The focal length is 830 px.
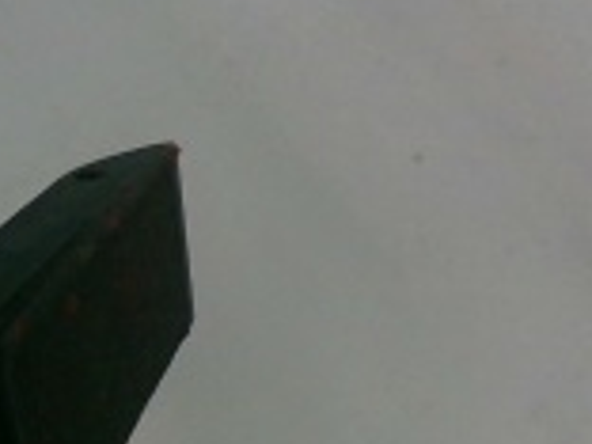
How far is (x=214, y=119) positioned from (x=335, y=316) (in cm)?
6.5

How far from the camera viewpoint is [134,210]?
0.294 feet

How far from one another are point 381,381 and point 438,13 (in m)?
0.105

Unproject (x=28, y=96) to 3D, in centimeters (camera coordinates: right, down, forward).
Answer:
(-7.4, -3.6, 24.9)

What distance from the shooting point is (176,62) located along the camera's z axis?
238 mm

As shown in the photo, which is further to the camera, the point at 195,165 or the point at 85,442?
the point at 195,165

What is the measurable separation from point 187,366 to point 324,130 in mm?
79

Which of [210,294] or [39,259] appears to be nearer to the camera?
[39,259]

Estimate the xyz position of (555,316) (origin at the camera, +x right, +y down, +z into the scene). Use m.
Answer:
(0.073, 0.027, 0.227)

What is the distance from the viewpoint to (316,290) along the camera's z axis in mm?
240

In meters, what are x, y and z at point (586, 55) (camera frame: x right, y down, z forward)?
(0.079, -0.045, 0.214)

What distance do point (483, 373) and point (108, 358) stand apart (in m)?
0.167

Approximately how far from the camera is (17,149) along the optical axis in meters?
0.252

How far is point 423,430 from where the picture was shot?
240mm

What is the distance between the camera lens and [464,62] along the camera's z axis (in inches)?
8.71

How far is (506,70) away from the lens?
8.63 inches

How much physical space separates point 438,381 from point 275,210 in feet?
0.220

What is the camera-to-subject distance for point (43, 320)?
0.073 metres

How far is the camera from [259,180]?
238 millimetres

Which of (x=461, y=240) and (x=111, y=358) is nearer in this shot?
(x=111, y=358)

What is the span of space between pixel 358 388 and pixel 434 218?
54mm
